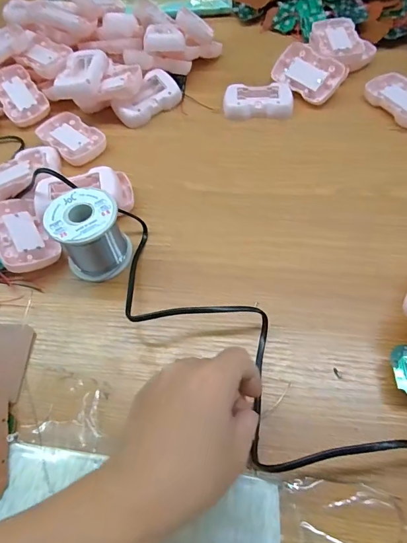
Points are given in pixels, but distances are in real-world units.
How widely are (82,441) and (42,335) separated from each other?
0.102 metres

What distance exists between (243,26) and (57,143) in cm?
35.7

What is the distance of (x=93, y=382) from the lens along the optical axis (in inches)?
12.30

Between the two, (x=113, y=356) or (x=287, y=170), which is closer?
(x=113, y=356)

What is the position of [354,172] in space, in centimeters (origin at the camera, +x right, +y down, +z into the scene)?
(16.9, -11.1, 42.5)

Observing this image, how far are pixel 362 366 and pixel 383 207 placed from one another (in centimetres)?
17.5

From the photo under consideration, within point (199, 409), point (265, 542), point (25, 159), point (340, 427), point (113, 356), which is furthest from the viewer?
point (25, 159)

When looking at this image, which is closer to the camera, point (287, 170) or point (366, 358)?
point (366, 358)

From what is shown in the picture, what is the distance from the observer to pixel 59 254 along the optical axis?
0.376 meters

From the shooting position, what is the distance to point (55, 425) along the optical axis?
0.962 ft

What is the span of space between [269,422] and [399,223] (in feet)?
0.763

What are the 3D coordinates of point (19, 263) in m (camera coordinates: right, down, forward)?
(-0.171, -0.007, 0.354)

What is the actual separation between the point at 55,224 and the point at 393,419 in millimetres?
309

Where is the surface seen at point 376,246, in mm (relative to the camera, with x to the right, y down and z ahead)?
(165, -24, 362)

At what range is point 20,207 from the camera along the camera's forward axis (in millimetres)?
396

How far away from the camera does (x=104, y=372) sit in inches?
12.38

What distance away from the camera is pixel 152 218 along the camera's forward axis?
39.7 cm

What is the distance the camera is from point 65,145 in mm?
461

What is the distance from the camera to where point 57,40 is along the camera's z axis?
52.7cm

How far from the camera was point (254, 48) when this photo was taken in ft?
1.911

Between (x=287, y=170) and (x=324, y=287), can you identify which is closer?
(x=324, y=287)

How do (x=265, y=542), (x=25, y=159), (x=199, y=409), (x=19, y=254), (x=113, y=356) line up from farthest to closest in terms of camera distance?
(x=25, y=159) > (x=19, y=254) > (x=113, y=356) > (x=265, y=542) > (x=199, y=409)

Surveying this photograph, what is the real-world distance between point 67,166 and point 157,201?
0.137 metres
